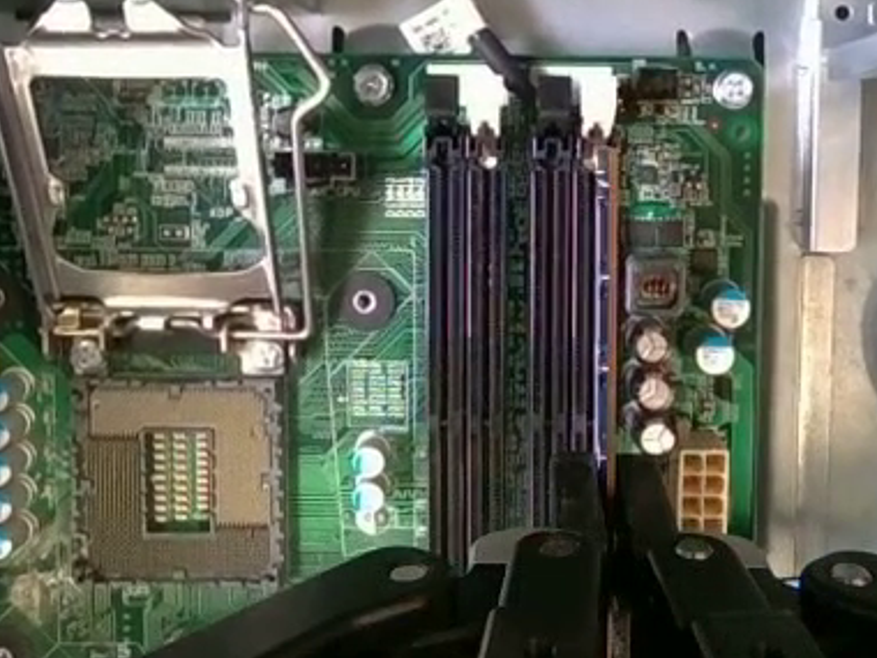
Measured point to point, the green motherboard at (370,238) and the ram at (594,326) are 0.05 m apart.
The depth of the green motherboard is 0.18 m.
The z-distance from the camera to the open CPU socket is 0.19 m.
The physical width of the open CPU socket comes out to 0.04 m.
